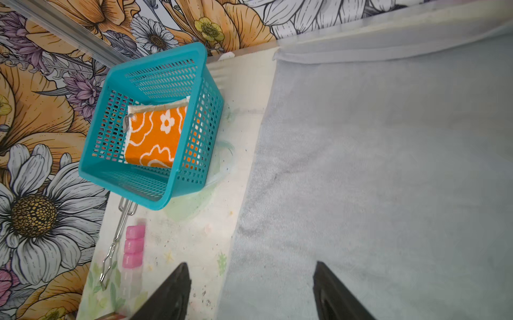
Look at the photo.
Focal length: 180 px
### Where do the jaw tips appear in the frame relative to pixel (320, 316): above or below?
In the frame, the jaw tips are above pixel (320, 316).

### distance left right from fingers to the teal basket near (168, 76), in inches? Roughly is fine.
The sideways correction needed to align the end effector with the teal basket near (168, 76) is 7 in to the left.

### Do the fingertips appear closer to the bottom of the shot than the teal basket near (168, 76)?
Yes.

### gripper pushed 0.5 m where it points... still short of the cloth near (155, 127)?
no

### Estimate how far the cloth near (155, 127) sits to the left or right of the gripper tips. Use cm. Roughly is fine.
To be in line with the cloth near (155, 127), the fingertips should slide 22 cm to the left.

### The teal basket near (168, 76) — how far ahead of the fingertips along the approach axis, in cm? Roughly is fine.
The along-axis distance from the fingertips to the teal basket near (168, 76) works out to 37 cm.

